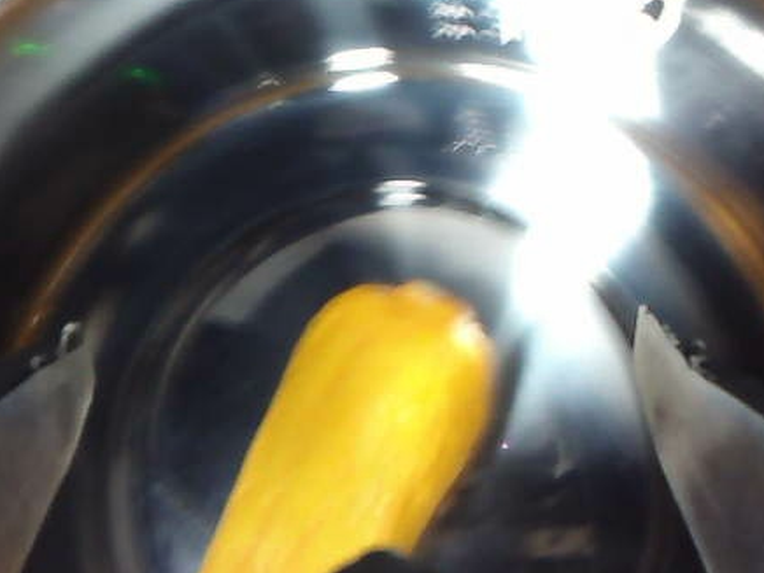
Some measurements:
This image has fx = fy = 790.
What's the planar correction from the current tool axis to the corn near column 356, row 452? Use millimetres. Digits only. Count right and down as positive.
(-2, 29)

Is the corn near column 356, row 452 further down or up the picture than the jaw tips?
down

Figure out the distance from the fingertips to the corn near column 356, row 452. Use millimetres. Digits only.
30

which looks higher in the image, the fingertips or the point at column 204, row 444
the fingertips

